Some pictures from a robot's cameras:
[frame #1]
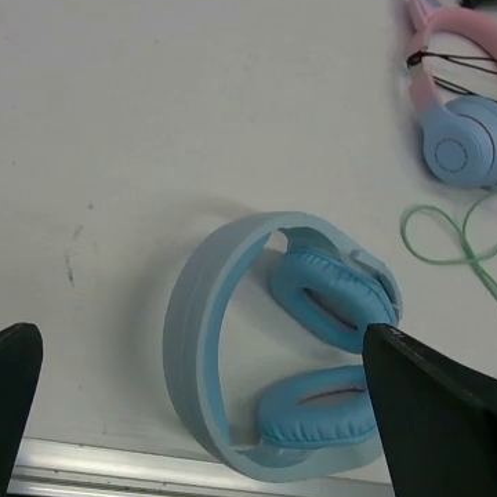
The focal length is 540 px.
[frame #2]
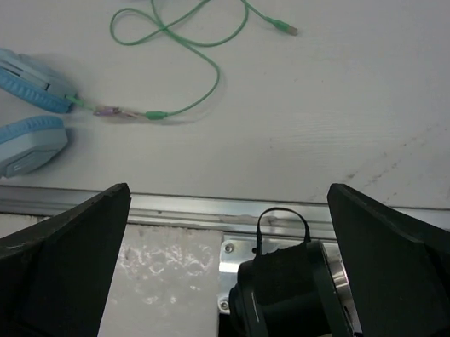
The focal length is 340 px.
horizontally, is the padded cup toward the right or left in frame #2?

left

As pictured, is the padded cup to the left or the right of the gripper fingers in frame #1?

right

